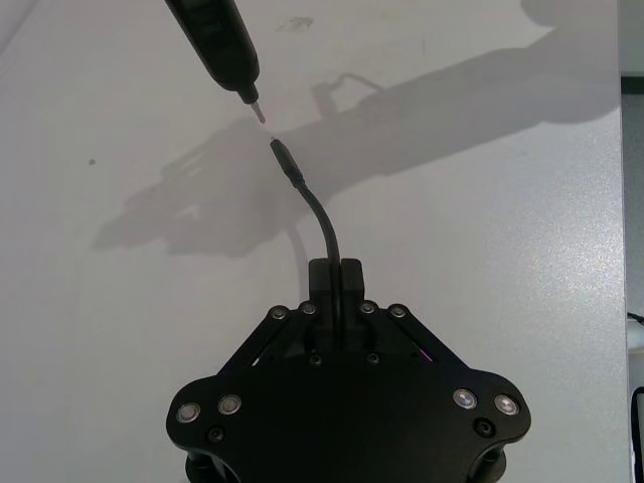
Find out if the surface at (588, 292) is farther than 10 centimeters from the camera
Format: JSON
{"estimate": true}
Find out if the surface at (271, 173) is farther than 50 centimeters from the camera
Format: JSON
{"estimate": false}
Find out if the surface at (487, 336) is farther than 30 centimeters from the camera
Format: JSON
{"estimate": false}
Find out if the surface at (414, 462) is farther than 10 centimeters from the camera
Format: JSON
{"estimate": false}
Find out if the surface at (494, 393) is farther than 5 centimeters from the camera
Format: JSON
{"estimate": true}
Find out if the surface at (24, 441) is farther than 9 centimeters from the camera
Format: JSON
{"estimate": true}
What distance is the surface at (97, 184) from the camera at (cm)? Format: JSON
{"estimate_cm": 25.2}
